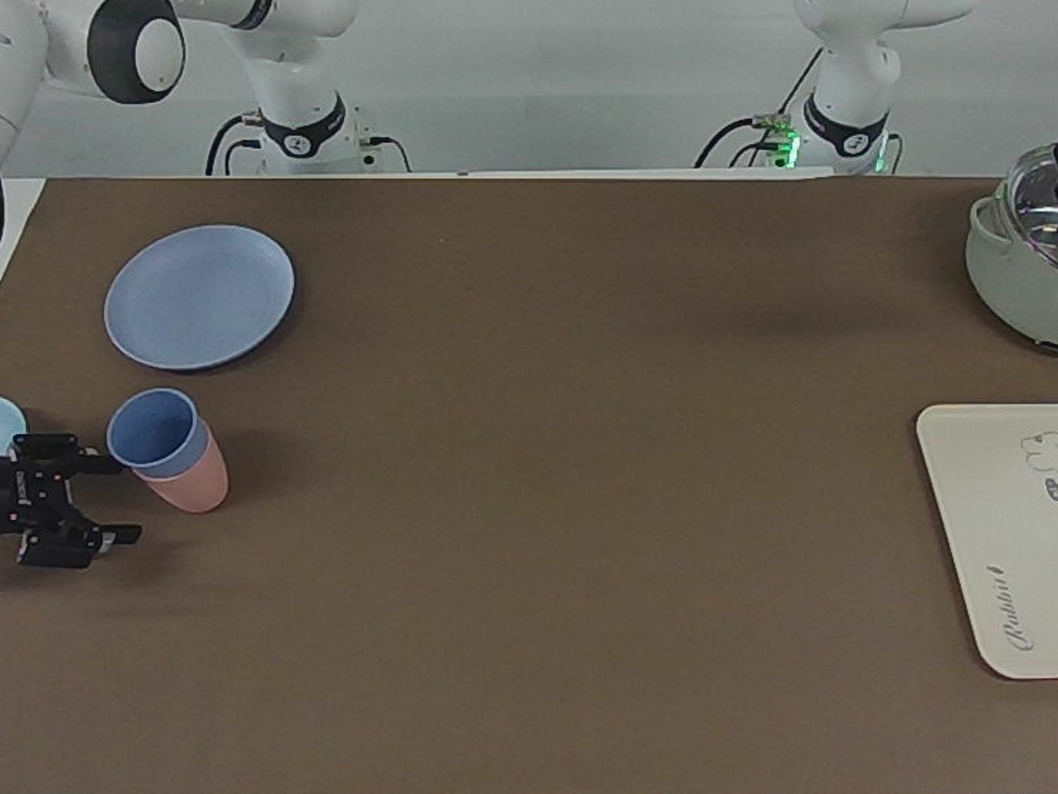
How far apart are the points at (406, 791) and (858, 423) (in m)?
0.619
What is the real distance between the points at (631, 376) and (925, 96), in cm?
127.5
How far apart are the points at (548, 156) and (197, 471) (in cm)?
133.8
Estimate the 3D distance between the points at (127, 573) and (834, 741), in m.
0.721
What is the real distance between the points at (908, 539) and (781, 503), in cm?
13.7
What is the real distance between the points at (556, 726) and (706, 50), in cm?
142.5
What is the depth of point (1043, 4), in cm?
176.6
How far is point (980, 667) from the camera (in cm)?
85.5
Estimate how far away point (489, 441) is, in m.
0.999
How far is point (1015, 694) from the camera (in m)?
0.844
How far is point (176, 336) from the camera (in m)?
1.066
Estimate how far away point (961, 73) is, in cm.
189.8
